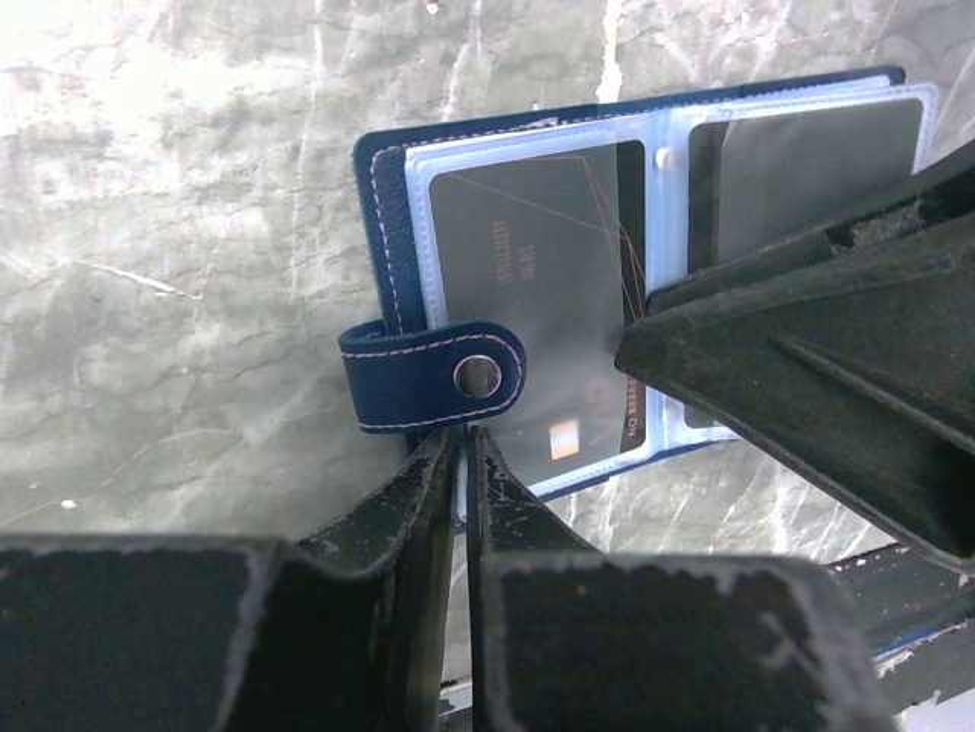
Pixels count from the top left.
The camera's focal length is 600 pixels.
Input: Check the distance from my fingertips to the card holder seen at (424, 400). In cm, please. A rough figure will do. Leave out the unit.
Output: 3
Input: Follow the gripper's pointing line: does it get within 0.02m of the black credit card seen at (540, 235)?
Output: No.
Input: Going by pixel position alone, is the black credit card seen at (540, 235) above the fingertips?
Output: Yes.
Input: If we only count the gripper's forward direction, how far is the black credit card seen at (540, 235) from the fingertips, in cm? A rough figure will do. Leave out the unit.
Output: 3
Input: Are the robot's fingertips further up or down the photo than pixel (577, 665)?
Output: Up.
